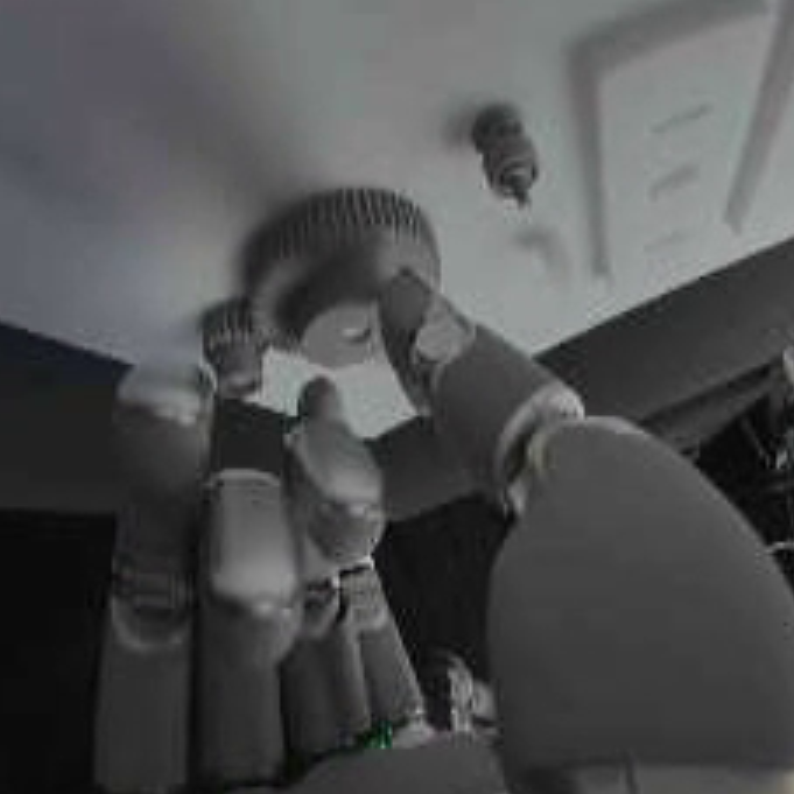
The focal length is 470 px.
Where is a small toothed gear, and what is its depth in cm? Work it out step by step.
Position in the image: (316, 274)
Opposite edges: (251, 307), (434, 246)
Span in pixels = √((434 - 251)² + (307 - 246)²) = 193 px
True span ≈ 5.4 cm
Depth = focal length · true span / span in pixels = 470 · 5.4 / 193 = 13.2 cm
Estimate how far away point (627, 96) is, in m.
0.10
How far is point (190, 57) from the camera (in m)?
0.07
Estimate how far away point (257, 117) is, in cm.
8.6
